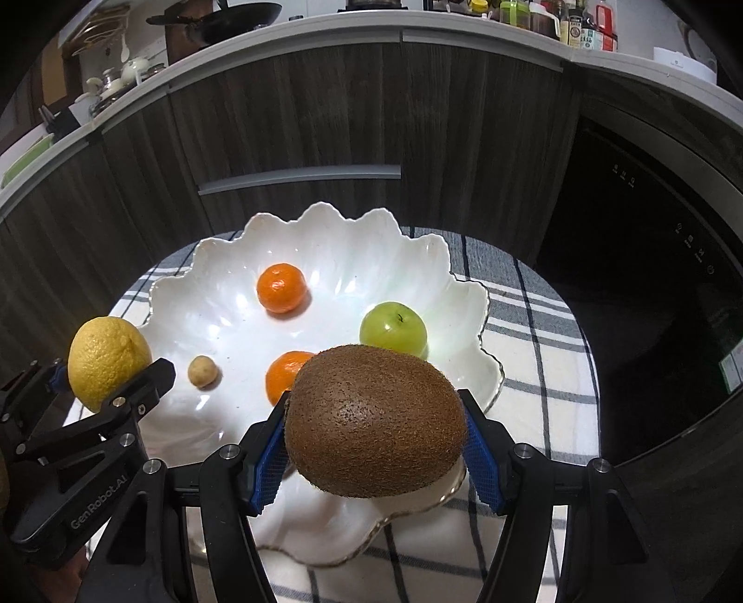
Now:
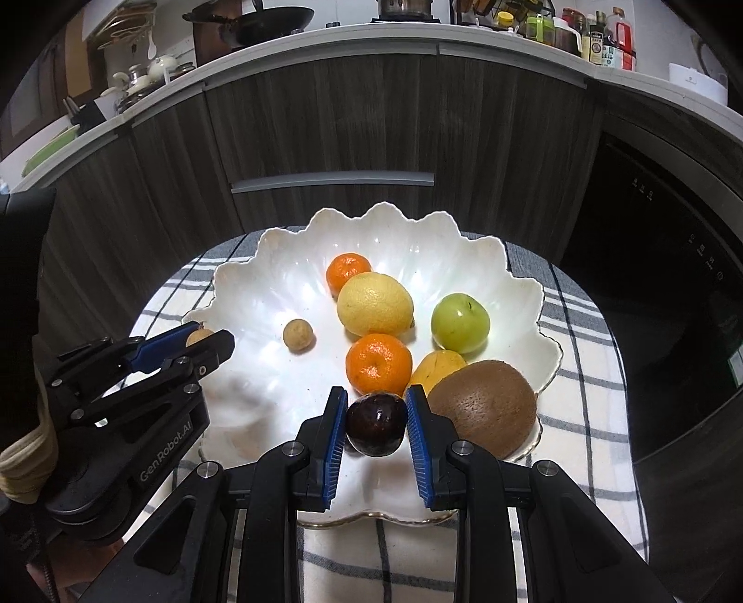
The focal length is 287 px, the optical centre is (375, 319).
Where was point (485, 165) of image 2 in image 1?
[455, 155]
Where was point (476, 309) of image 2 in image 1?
[408, 320]
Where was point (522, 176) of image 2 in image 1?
[495, 165]
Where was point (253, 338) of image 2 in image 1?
[186, 350]
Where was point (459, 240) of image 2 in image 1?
[400, 239]
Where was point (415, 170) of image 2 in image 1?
[381, 163]
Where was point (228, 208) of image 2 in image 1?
[197, 210]
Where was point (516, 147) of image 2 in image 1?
[487, 135]
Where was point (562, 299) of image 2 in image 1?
[526, 300]
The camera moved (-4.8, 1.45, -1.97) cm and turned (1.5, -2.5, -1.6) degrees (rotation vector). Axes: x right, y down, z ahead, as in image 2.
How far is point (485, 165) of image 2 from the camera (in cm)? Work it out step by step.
Match in image 1: (455, 155)
Lens distortion: too large to triangulate
Estimated depth ≈ 59.3 cm
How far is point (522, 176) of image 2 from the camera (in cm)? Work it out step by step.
Match in image 1: (495, 165)
Lens distortion: too large to triangulate
Estimated depth ≈ 58.9 cm
